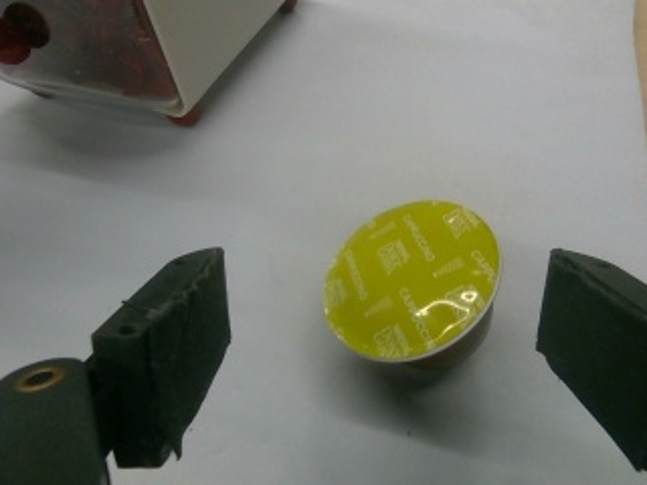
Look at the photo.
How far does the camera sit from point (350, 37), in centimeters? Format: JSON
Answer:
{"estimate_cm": 27.0}
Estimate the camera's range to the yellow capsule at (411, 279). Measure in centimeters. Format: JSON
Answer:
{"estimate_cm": 13.1}
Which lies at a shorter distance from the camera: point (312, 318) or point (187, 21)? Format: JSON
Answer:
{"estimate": "point (312, 318)"}
